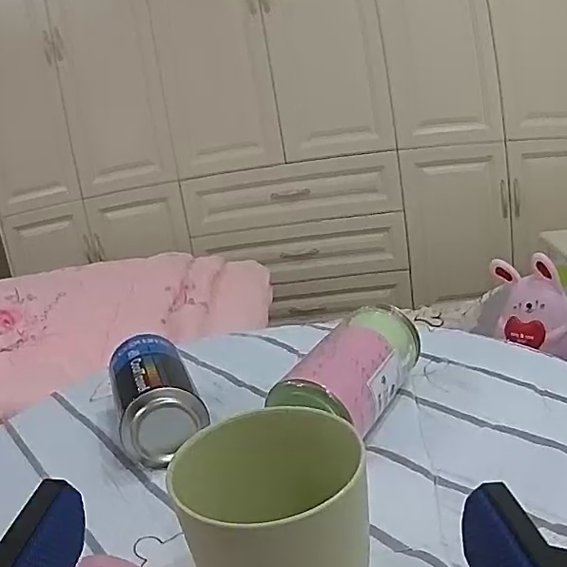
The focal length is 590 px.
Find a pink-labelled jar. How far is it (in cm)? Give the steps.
Position in the image: (362, 361)
Opposite edges: (318, 342), (386, 409)
Apparent span = √((386 - 318)² + (409 - 342)²) = 95 px
True span ≈ 6.6 cm
Depth = focal length × true span / apparent span = 590 × 6.6 / 95 = 41.0 cm
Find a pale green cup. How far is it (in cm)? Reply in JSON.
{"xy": [267, 490], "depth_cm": 26.9}
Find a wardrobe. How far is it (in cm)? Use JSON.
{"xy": [272, 0], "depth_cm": 180.2}
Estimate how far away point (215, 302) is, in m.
1.456
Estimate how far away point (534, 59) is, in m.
1.769
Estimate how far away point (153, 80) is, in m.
1.951
